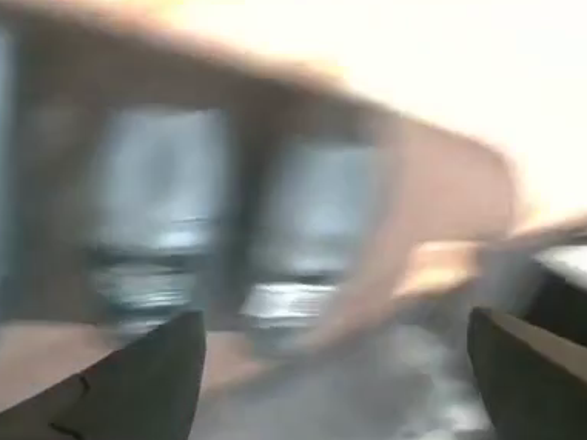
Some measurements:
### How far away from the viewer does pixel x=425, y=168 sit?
Pixel x=425, y=168 sits about 23.9 cm away.

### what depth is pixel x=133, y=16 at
It's roughly 16.3 cm from the lens.

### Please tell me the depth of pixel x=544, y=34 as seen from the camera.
22.6 cm from the camera.

